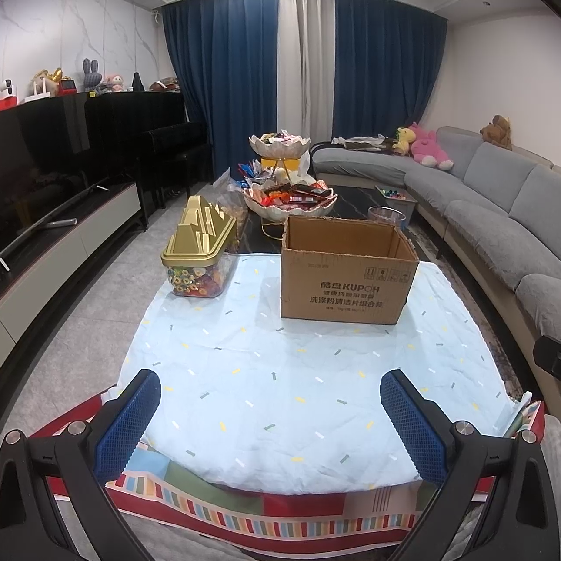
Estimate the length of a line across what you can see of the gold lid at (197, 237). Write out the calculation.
Real span ≈ 10.4 cm
Edges: (177, 227), (223, 250)
Apparent span = sqrt((223 - 177)^2 + (250 - 227)^2) = 51 px
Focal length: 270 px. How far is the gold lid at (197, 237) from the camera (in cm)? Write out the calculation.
Distance = focal length * real span / apparent span = 270 * 10.4 / 51 = 55.1 cm
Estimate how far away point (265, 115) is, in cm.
224.8
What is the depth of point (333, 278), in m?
0.43
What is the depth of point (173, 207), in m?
2.16
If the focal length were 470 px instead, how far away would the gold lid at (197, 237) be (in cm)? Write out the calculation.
Distance = focal length * real span / apparent span = 470 * 10.4 / 51 = 95.8 cm
